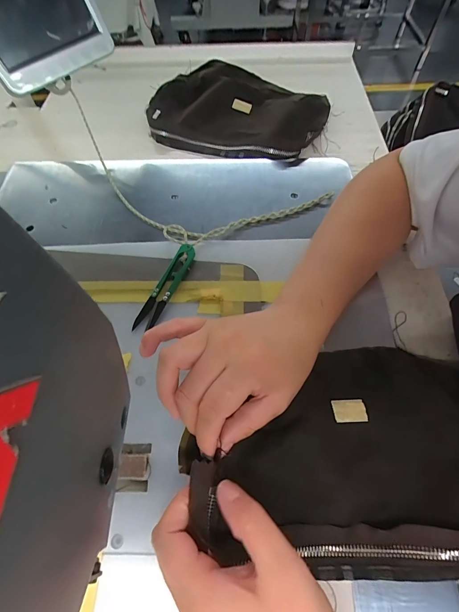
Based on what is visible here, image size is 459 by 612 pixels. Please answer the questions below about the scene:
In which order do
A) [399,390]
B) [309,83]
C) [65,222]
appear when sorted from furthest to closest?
[309,83], [65,222], [399,390]

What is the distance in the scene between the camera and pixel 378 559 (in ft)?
0.72

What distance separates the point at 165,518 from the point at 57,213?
360mm

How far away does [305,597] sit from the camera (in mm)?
162

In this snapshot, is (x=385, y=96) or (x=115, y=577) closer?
(x=115, y=577)

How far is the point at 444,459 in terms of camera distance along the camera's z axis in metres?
0.24

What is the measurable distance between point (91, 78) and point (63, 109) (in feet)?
0.34

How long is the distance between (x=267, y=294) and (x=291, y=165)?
0.680 ft

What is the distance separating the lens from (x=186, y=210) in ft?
1.29

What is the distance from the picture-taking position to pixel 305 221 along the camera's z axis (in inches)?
14.78

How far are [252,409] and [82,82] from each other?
66.6cm

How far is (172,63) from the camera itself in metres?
0.58

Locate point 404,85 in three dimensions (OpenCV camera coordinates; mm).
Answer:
(1192, -1504, 2183)

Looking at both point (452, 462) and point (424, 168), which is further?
point (424, 168)

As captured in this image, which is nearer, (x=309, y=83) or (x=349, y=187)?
(x=349, y=187)

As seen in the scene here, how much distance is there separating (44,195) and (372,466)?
464mm

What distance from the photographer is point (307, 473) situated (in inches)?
9.28

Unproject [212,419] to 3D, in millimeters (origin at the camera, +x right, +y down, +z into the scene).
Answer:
(-10, 67, 190)

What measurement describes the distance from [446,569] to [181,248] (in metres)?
0.33

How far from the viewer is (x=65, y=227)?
383 millimetres

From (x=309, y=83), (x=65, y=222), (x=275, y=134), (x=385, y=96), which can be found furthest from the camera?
(x=385, y=96)

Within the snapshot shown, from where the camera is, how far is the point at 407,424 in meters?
0.26

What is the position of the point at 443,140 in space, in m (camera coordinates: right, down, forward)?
(0.189, -0.146, 0.283)
